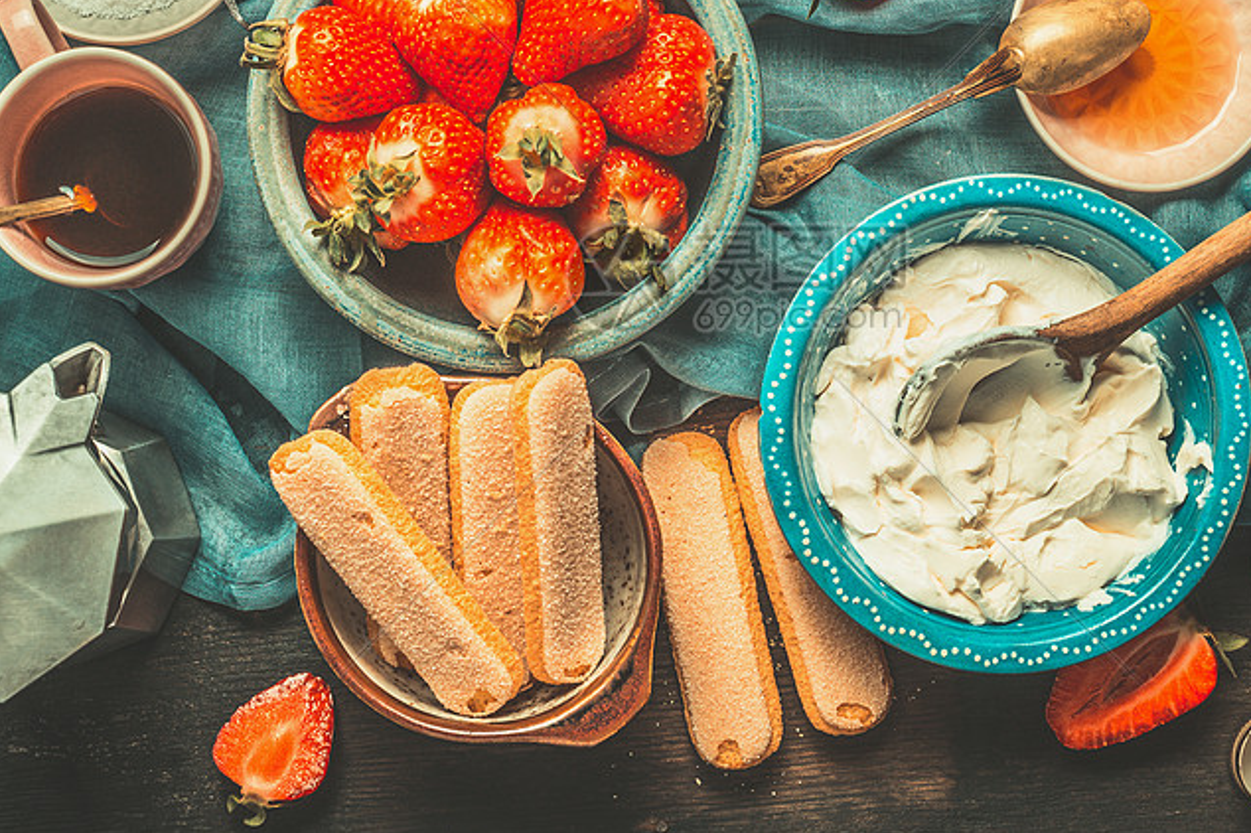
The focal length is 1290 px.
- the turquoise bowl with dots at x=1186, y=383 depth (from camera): 0.458 m.
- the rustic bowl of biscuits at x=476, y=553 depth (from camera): 0.445 m.
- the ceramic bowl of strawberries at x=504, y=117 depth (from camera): 0.409 m.
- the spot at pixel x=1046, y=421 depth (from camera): 0.449 m.
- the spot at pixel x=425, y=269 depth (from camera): 0.442 m.
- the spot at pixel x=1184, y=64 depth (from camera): 0.486 m.
